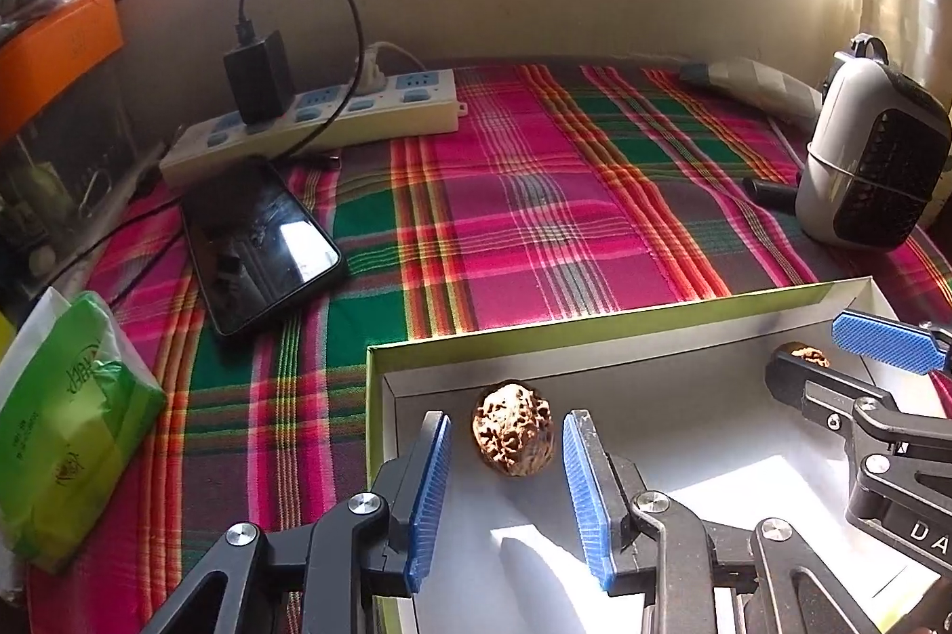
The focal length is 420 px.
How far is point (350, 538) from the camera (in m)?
0.067
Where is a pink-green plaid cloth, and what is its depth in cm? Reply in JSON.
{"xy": [541, 209], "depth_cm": 22.6}
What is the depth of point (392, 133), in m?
0.272
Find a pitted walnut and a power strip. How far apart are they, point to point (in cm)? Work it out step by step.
Pitted walnut: at (515, 429), depth ≈ 12.1 cm
Power strip: at (314, 116), depth ≈ 25.8 cm
Offset across the image ≈ 23.1 cm
Depth offset = 25.8 − 12.1 = 13.7 cm
Straight-line distance = √(offset across the image² + depth offset²) = √(23.1² + 13.7²) = 26.9 cm
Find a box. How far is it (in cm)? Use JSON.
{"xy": [575, 331], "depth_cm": 14.4}
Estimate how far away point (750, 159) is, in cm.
28.6
